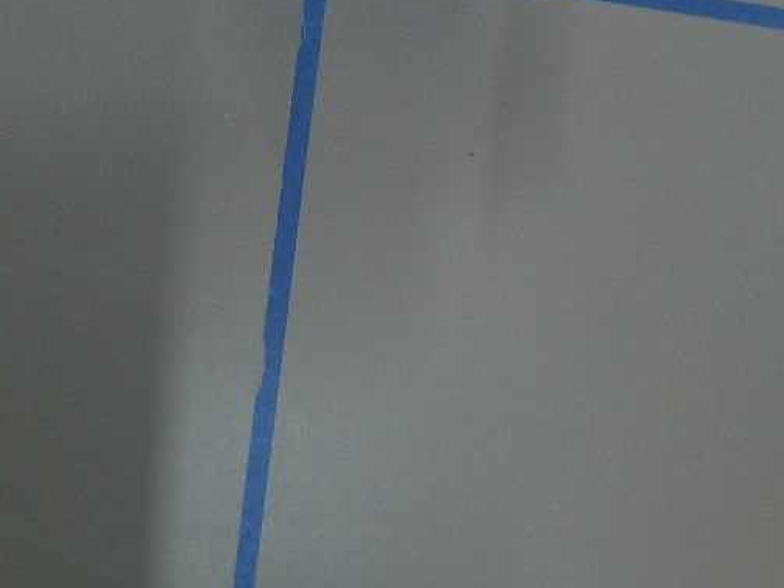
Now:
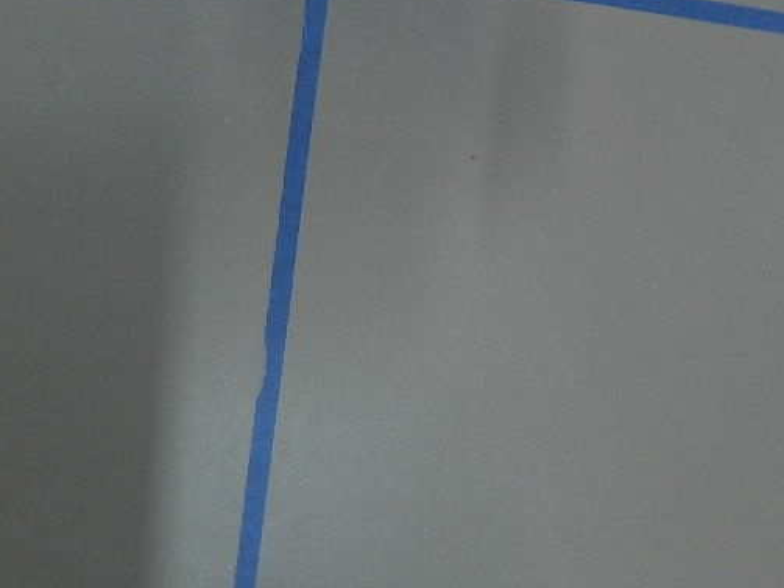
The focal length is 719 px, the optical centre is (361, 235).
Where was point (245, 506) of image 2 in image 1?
[244, 503]
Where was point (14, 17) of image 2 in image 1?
[13, 14]
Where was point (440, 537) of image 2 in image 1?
[439, 535]
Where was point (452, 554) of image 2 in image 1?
[452, 552]
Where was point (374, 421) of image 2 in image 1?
[374, 419]
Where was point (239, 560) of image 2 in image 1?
[238, 558]
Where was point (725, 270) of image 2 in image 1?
[726, 267]
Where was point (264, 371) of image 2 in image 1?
[263, 369]
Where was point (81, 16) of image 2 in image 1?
[80, 12]
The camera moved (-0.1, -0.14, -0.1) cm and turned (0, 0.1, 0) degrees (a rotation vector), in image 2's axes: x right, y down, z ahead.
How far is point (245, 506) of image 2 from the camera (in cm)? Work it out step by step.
Match in image 1: (244, 503)
Lens distortion: small
With the camera's turn undone = (244, 503) rotated by (0, -0.1, 0) degrees = (243, 503)
Parallax in y = 503 - 506 = -3 px, too small to triangulate
Estimated depth: about 34.1 cm
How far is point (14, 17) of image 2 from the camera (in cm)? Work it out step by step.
Match in image 1: (13, 14)
Lens distortion: small
With the camera's turn undone = (13, 14) rotated by (0, -0.1, 0) degrees = (11, 14)
Parallax in x = 11 - 14 = -3 px, too small to triangulate
Estimated depth: about 31.8 cm
